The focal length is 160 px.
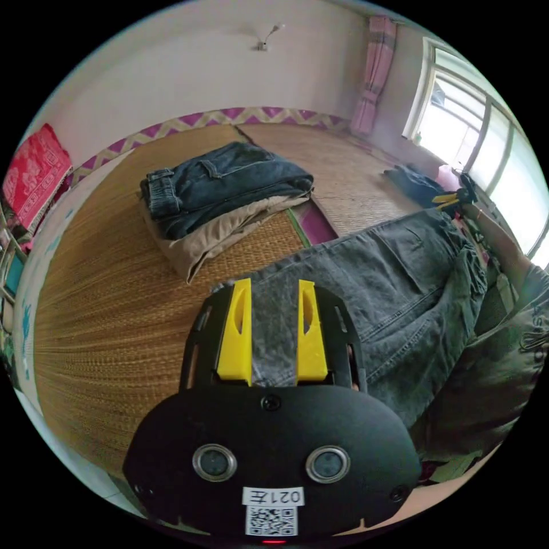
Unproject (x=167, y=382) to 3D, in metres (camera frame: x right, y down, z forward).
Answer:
(-0.161, 0.151, 0.176)

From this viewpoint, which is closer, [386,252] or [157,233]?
[157,233]

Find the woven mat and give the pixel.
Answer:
[114, 275]

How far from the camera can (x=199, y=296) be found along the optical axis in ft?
0.822

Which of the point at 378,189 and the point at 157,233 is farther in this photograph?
the point at 378,189

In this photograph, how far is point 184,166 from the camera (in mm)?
325

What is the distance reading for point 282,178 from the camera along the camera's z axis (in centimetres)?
34.1

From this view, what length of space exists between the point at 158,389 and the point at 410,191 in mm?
1125

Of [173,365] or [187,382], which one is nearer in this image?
[187,382]

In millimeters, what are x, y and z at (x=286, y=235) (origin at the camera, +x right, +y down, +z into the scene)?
(18, -93, 337)

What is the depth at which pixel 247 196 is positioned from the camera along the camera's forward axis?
0.998ft

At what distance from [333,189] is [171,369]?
0.640 meters

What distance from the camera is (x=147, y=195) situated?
26.4cm

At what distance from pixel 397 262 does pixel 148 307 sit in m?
0.553

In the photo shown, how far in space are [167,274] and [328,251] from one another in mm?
319

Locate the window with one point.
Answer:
(475,138)

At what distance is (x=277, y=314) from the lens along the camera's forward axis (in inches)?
9.55

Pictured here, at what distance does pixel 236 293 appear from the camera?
4.06 inches

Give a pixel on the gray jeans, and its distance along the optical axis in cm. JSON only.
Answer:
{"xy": [400, 286], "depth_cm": 30.8}

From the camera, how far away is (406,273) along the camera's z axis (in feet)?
1.085
